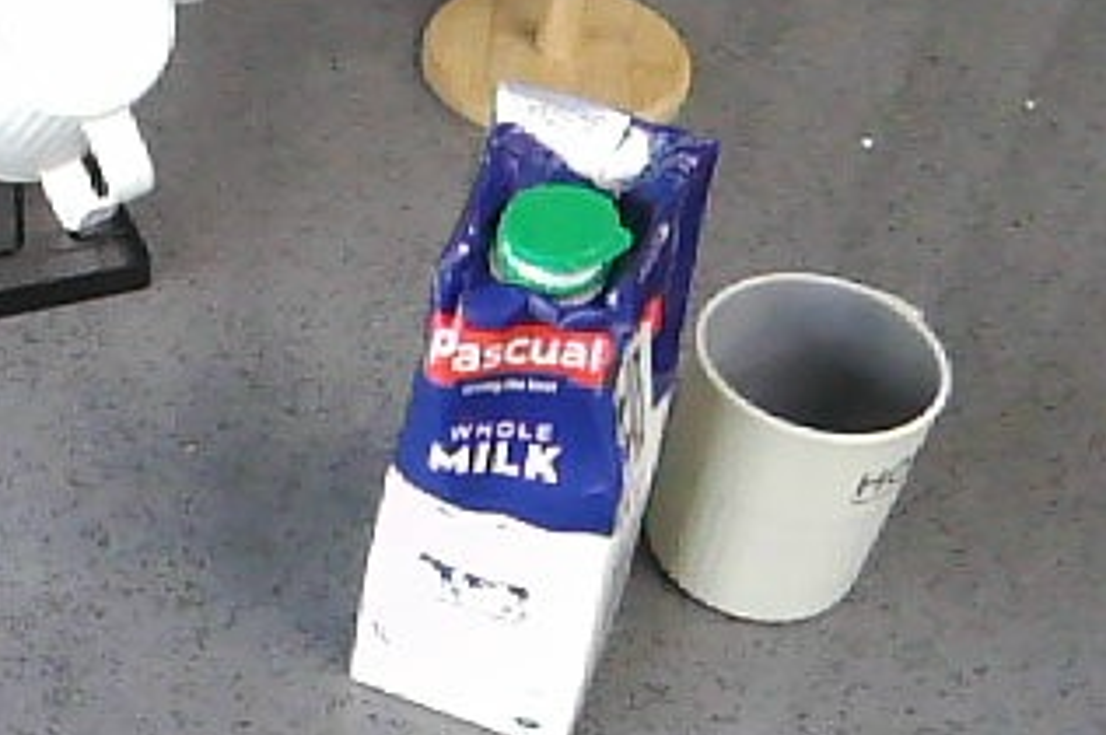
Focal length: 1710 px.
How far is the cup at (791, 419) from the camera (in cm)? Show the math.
Real size ≈ 12.0 cm
Edges: (701, 600), (859, 284)
Size in pixels = √((859 − 701)² + (600 − 284)²) = 353 px
Depth = focal length × real size ÷ size in pixels = 1710 × 12.0 ÷ 353 = 58.1 cm
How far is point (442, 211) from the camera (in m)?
0.75
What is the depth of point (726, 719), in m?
0.56
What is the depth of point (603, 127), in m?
0.47
